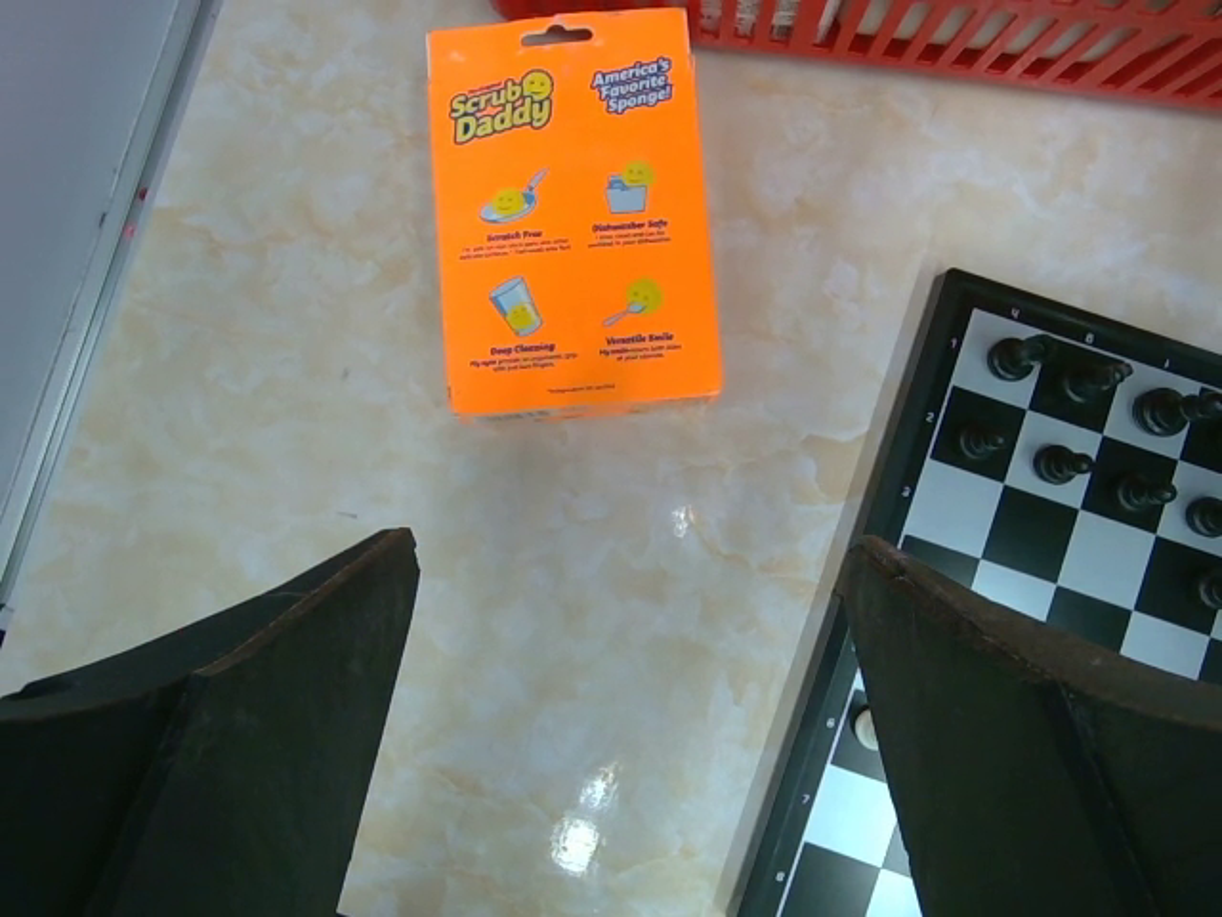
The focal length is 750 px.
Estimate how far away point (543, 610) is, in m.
0.315
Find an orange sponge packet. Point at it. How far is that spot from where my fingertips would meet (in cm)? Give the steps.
Where the fingertips would meet: at (625, 555), depth ≈ 14.9 cm
Orange sponge packet: at (579, 300), depth ≈ 27.7 cm
Forward = object depth - fingertip depth = 27.7 - 14.9 = 12.8 cm
Right of the fingertips ≈ -1.6 cm
Down from the fingertips ≈ -7.8 cm
Straight-line distance = sqrt(forward^2 + right^2 + down^2) = sqrt(12.8^2 + (-1.6)^2 + (-7.8)^2) = 15.1 cm
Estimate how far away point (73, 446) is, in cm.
32.2
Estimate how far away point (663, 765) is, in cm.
31.0
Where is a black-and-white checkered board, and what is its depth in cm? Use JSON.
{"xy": [1100, 572], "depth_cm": 29.4}
